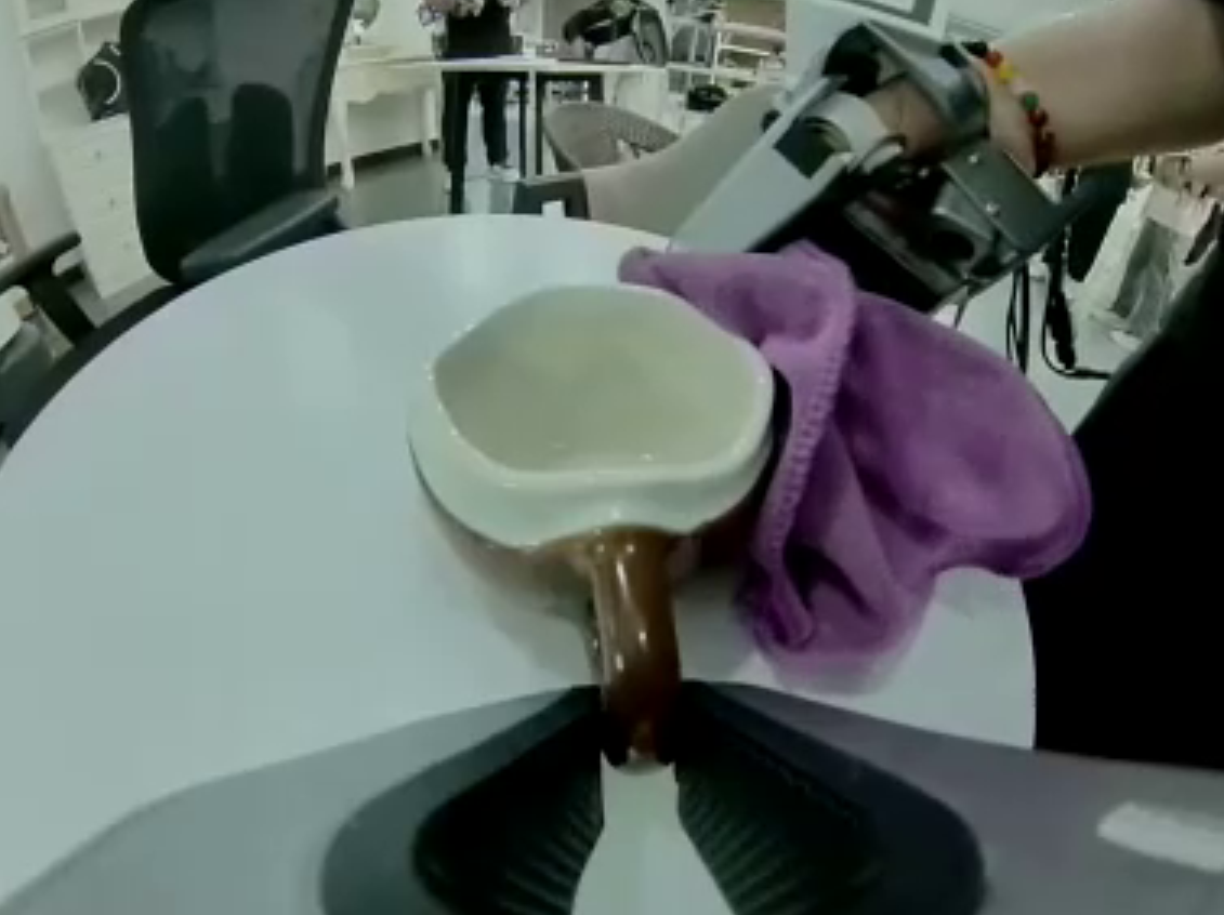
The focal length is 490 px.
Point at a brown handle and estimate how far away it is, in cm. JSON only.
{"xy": [628, 644], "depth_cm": 9.9}
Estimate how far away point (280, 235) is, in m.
0.440
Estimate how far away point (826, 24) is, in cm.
15.1
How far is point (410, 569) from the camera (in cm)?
16.1
